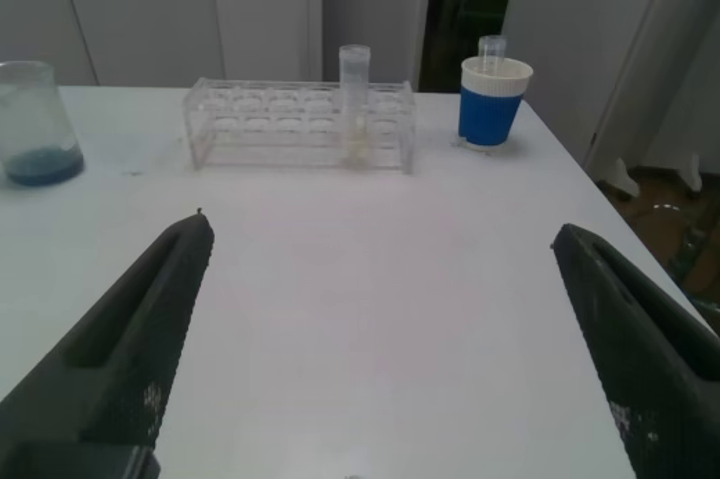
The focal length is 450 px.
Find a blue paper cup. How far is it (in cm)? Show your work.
Location: (492, 92)
Edge pixels: (461, 101), (518, 104)
Span in pixels = sqrt((518 - 461)**2 + (104 - 101)**2) = 57 px
Actual span ~ 6.2 cm
Depth = focal length * actual span / span in pixels = 450 * 6.2 / 57 = 48.9 cm
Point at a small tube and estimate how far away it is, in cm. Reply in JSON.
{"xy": [492, 43], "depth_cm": 51.6}
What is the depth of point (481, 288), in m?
0.354
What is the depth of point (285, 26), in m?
1.087
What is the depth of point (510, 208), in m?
0.442
